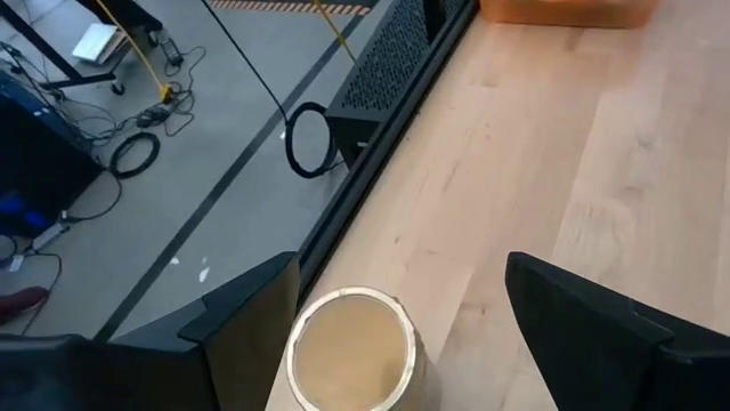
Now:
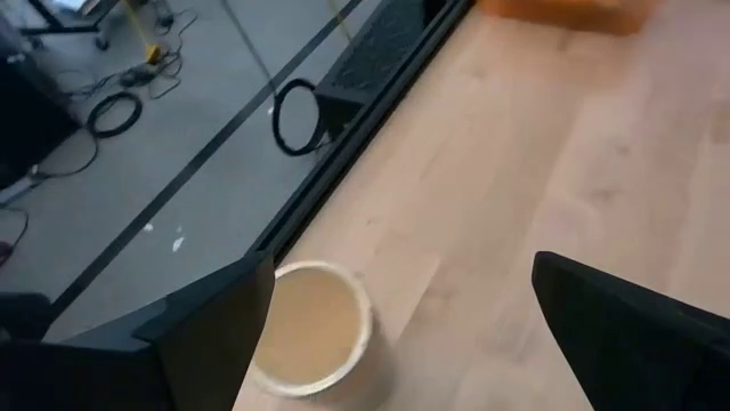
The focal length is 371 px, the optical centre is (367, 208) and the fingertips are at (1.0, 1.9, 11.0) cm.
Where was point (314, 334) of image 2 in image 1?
[360, 362]
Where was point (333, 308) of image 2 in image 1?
[377, 335]
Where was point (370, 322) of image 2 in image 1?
[414, 345]
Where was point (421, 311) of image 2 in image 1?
[458, 327]
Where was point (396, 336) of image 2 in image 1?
[436, 355]
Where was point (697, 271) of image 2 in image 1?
out of view
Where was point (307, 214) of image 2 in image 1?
[333, 240]
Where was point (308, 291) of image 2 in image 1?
[349, 320]
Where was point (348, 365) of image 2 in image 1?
[397, 392]
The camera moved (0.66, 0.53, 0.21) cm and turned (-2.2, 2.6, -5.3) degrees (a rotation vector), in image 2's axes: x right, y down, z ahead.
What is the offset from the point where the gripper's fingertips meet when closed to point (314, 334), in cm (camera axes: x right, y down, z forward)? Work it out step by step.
Same point in image 1: (360, 362)
Lens distortion: small
With the camera's turn undone = (360, 362) rotated by (2.2, -2.6, 5.3) degrees = (330, 344)
Shift in x = 330 - 314 = 16 px
Pixels from centre = 330 - 367 = -37 px
Depth = (focal length × move right - pixels from centre × move ahead) / shift = (371 × 0.66 - (-37) × 0.21) / 16 = (244.86 - (-7.77)) / 16 = 252.63 / 16 = 15.8 cm
Right of the camera = (x - centre x) × depth / focal length = (314 - 367) × 15.8 / 371 = -2.3 cm
Down from the camera = (y - centre y) × depth / focal length = (334 - 208) × 15.8 / 371 = 5.4 cm
Offset = (right, down, depth) - fingertips = (-2.3, 5.4, 15.8) - (1.0, 1.9, 11.0) = (-3.3, 3.5, 4.8) cm
Between the fingers? no
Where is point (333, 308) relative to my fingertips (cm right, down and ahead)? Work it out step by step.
Same point in image 1: (377, 335)
Lens distortion: small
With the camera's turn undone = (377, 335) rotated by (2.2, -2.6, 5.3) degrees = (349, 319)
Shift in x = 349 - 333 = 16 px
Pixels from centre = 349 - 367 = -18 px
Depth = (focal length × move right - pixels from centre × move ahead) / shift = (371 × 0.66 - (-18) × 0.21) / 16 = (244.86 - (-3.78)) / 16 = 248.64 / 16 = 15.5 cm
Right of the camera = (x - centre x) × depth / focal length = (333 - 367) × 15.5 / 371 = -1.4 cm
Down from the camera = (y - centre y) × depth / focal length = (308 - 208) × 15.5 / 371 = 4.2 cm
Offset = (right, down, depth) - fingertips = (-1.4, 4.2, 15.5) - (1.0, 1.9, 11.0) = (-2.4, 2.3, 4.5) cm
Between the fingers? no
